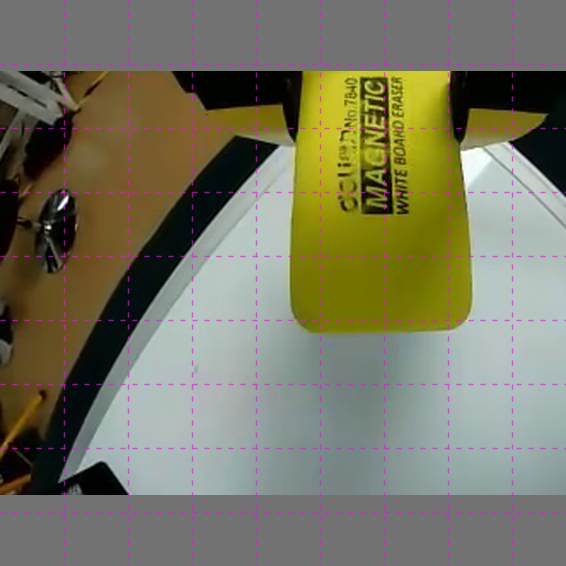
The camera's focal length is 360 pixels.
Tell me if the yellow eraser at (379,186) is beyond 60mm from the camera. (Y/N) Y.
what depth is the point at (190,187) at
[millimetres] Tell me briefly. Depth: 288mm.
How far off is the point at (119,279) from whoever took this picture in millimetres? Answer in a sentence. It's roughly 310mm from the lens.
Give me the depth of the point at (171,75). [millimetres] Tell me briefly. Close to 320mm.
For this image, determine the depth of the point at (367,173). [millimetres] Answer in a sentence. It's about 84mm away.
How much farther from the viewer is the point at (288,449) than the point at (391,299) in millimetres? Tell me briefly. Close to 162mm.
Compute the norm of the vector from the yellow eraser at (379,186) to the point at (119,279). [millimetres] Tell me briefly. Close to 288mm.
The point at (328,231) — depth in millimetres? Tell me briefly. Approximately 86mm.
